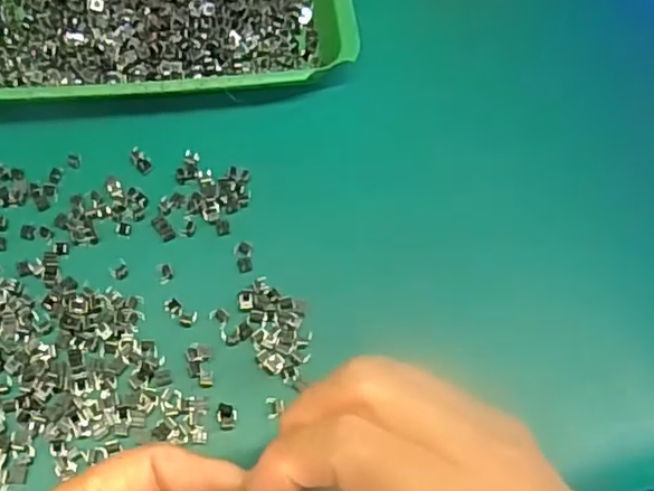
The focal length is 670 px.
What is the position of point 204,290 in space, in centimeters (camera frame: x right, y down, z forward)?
(-5.8, 2.1, 30.9)

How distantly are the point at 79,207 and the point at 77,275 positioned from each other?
36mm

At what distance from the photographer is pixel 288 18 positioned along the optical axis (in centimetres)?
37.9

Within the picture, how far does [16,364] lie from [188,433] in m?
0.082

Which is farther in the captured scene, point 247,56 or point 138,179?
point 247,56

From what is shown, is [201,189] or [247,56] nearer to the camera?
[201,189]

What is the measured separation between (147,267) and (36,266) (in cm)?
5.2

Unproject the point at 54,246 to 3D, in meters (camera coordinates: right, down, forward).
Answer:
(-0.129, 0.000, 0.302)

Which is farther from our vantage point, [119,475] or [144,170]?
[144,170]

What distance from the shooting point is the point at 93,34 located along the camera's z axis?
33.9 centimetres

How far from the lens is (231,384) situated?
0.291 metres

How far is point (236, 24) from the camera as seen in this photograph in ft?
1.195

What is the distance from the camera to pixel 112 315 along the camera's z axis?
29.1 cm

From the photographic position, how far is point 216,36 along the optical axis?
1.164 ft

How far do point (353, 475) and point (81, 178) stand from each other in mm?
213

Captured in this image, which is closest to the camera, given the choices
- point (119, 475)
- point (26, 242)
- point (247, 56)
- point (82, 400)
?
point (119, 475)

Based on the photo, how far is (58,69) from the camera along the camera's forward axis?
332mm

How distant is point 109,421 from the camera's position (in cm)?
27.1

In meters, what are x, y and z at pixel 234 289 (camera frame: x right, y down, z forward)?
(-0.044, 0.020, 0.312)

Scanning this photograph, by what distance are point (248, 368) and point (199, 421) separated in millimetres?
33

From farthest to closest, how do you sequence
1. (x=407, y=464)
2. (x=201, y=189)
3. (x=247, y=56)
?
(x=247, y=56)
(x=201, y=189)
(x=407, y=464)

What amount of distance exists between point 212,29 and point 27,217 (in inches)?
5.44

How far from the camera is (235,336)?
0.987 feet
